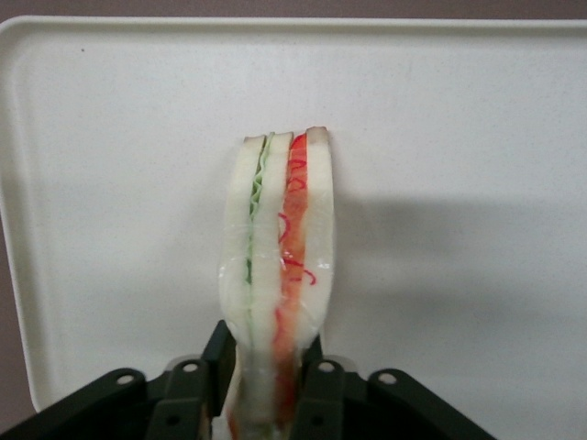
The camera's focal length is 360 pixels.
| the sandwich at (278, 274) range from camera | 13.6 cm |
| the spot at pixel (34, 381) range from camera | 24.6 cm |
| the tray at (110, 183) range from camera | 21.2 cm |
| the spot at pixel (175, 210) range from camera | 21.2 cm |
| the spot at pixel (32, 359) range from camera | 24.2 cm |
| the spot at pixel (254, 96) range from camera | 19.4 cm |
